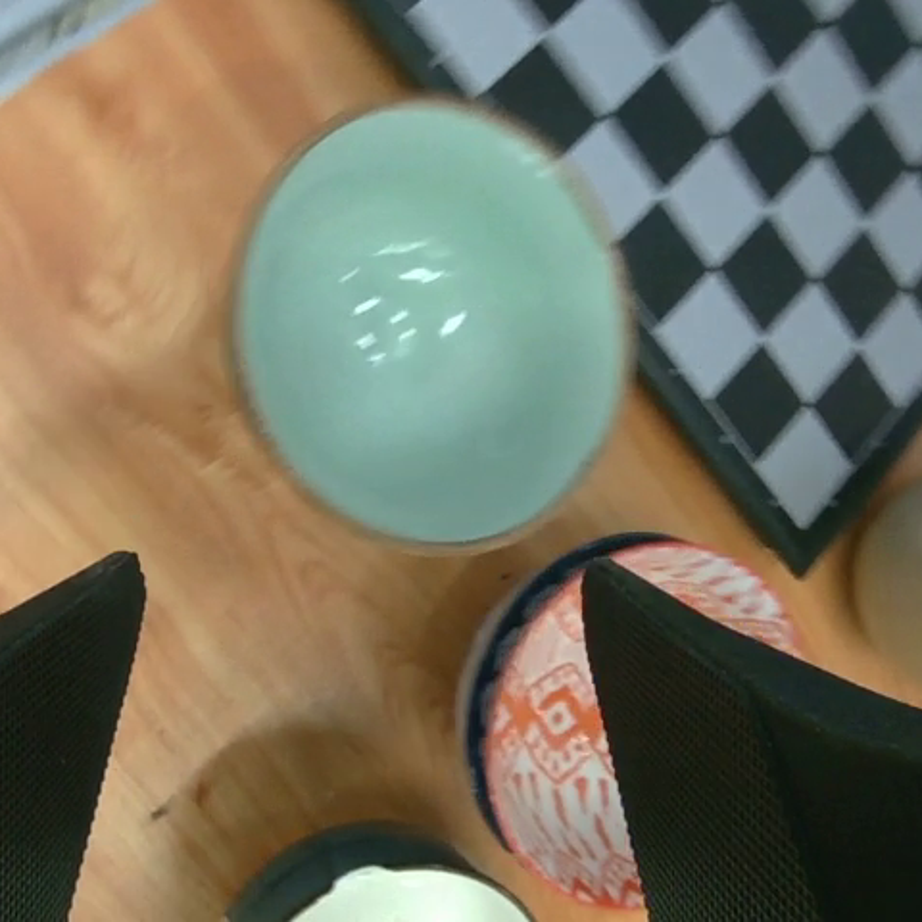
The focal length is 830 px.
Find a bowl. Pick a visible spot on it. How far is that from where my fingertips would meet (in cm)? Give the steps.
Where the fingertips would meet: at (358, 573), depth ≈ 14.9 cm
Bowl: at (435, 340), depth ≈ 25.8 cm
Forward = object depth − fingertip depth = 25.8 − 14.9 = 10.9 cm
Right of the fingertips ≈ 2.3 cm
Down from the fingertips ≈ -5.8 cm
Total distance = √(forward² + right² + down²) = √(10.9² + 2.3² + (-5.8)²) = 12.6 cm
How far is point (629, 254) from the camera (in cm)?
30.3
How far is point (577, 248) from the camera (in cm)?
24.1
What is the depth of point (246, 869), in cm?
29.0
